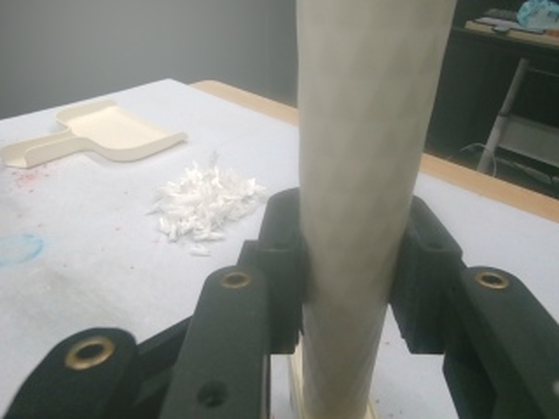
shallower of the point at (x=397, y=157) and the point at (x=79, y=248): The point at (x=397, y=157)
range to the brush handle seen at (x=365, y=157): 6.7 cm
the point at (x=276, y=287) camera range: 7.8 cm
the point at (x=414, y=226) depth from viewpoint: 8.3 cm
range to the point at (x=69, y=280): 32.2 cm
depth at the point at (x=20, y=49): 111.0 cm
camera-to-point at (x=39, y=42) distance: 114.3 cm
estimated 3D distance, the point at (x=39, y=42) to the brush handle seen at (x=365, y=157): 136.6 cm
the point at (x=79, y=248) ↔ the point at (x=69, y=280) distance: 3.9 cm
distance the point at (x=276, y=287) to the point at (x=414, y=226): 3.4 cm
